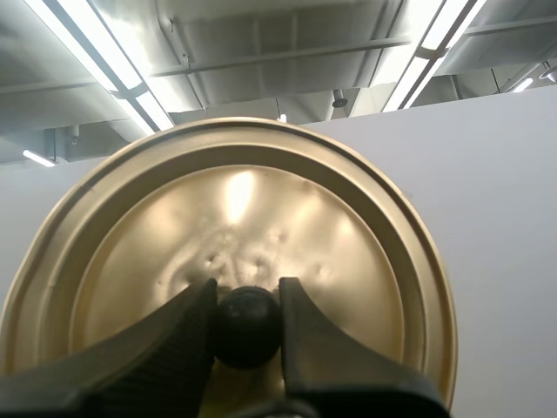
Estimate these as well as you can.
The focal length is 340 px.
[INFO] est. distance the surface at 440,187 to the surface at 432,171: 0.023 m.
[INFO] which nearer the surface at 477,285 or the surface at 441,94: The surface at 477,285.
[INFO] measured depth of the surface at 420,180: 0.435 m.
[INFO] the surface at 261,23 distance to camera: 1.066 m.
